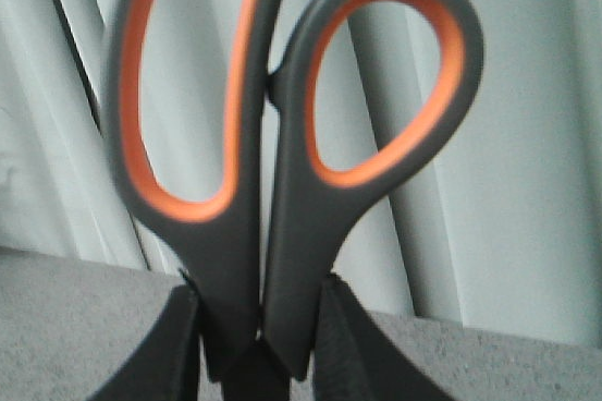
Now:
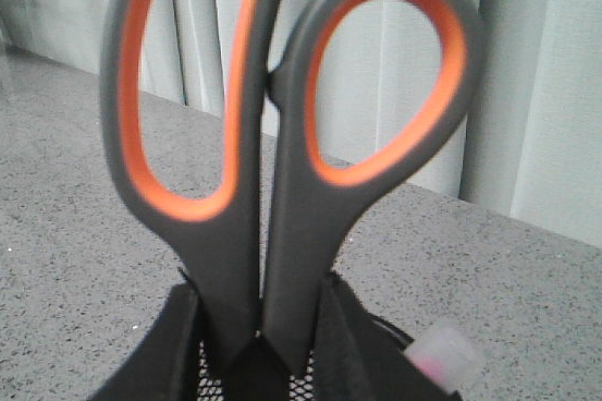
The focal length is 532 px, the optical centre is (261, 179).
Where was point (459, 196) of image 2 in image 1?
[414, 313]
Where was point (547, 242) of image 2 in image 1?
[498, 347]
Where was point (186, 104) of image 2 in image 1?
[148, 268]
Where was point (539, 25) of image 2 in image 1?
hidden
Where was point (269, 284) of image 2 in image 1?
moved
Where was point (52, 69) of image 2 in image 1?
[16, 259]
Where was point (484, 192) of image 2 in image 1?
[435, 303]
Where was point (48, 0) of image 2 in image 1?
[2, 197]
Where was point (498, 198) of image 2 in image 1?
[447, 308]
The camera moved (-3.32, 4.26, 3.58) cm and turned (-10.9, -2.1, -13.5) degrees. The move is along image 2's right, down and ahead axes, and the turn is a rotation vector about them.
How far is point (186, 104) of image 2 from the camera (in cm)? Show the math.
Match in image 1: (148, 268)
Lens distortion: small
With the camera's turn undone = (148, 268) rotated by (10.9, 2.1, 13.5) degrees = (163, 141)
Shift in y = 141 - 104 = 37 px
Pixels from centre = 141 - 179 = -38 px
Depth = (focal length * move down - pixels from centre * move ahead) / shift = (532 * 4.26 - (-38) * 3.58) / 37 = (2266.32 - (-136.04)) / 37 = 2402.36 / 37 = 64.9 cm
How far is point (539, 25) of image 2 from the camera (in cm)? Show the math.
Match in image 1: hidden, so can't triangulate
Depth ≈ 36.2 cm
